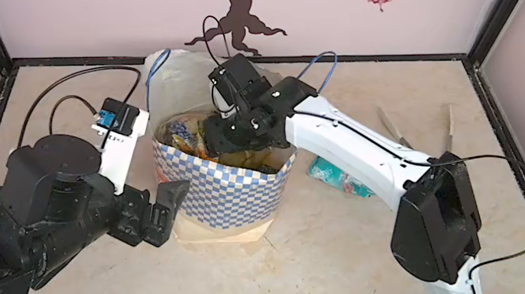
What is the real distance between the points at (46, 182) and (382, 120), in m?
0.874
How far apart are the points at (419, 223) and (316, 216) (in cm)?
45.9
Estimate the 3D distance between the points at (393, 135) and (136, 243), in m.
0.730
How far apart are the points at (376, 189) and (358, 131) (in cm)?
7.2
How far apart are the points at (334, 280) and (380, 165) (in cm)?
40.9
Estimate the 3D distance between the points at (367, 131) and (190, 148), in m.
0.388
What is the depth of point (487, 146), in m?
1.073
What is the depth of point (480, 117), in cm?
112.2
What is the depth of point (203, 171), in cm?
75.8
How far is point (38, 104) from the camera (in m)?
0.382
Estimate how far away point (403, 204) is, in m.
0.522
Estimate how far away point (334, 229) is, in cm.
95.7
